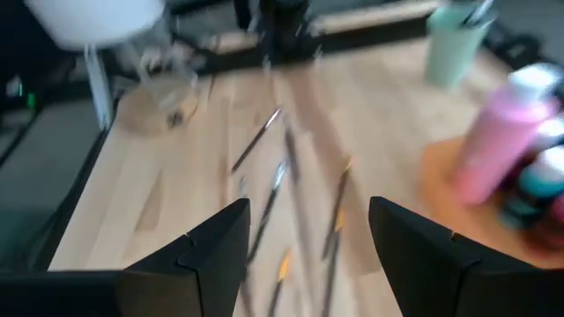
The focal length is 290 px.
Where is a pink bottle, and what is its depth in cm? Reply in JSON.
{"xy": [522, 106], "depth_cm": 23.7}
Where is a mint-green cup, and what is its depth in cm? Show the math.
Pixel: (455, 40)
Endpoints: (430, 34), (474, 56)
Size in the image = √((474 - 430)² + (56 - 34)²) = 49 px
Physical size ≈ 7.7 cm
Depth = focal length · physical size / size in the image = 290 · 7.7 / 49 = 45.6 cm
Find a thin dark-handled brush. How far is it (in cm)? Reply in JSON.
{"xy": [278, 110], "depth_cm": 50.1}
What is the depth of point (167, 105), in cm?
50.2
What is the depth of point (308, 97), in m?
0.516
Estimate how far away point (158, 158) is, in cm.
46.1
